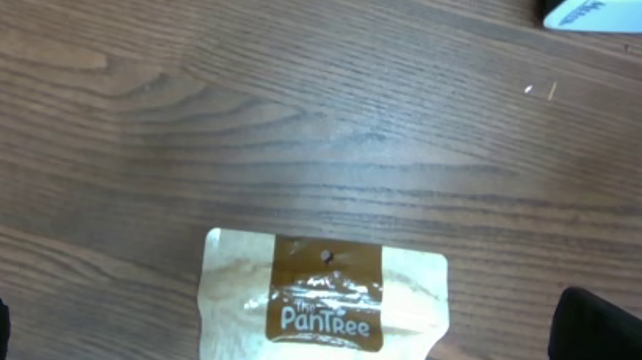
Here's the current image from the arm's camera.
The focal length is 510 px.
How much do the fingers need to go left or right to get in line with the PanTree snack pouch?
a. 1.3 inches left
b. 1.3 inches right
b
Would a 10 inches advance of the TCP along its approach vector fall short of the PanTree snack pouch?
a. Yes
b. No
b
